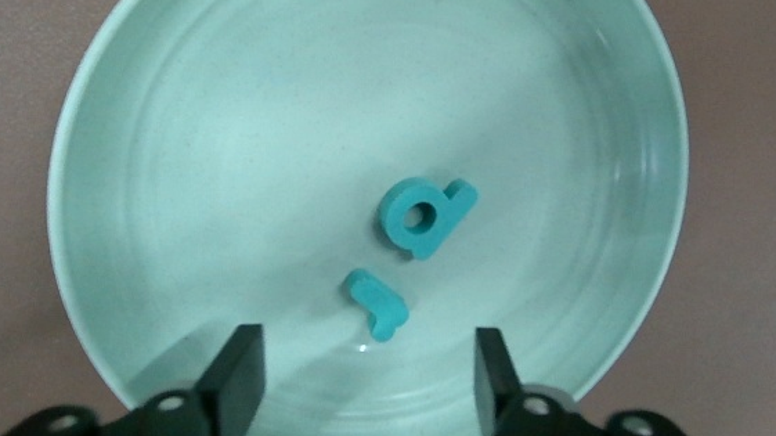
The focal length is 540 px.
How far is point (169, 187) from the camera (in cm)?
15.9
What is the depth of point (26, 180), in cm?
15.9
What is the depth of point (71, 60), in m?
0.154
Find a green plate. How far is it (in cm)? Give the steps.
Position in the image: (210, 72)
Endpoints: (49, 177), (686, 177)
Apparent size = 686 - 49 = 637 px
Physical size ≈ 19.4 cm
Distance from the camera = focal length × physical size / apparent size = 540 × 19.4 / 637 = 16.4 cm
